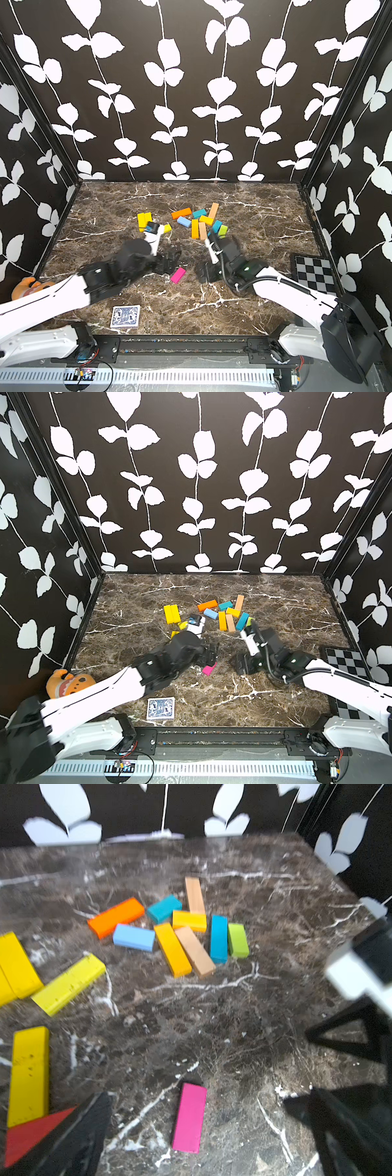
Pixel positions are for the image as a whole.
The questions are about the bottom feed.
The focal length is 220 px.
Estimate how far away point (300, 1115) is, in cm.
17.7
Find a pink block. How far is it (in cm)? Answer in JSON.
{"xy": [189, 1118], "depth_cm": 24.4}
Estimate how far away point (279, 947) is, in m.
0.424
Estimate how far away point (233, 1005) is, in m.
0.343
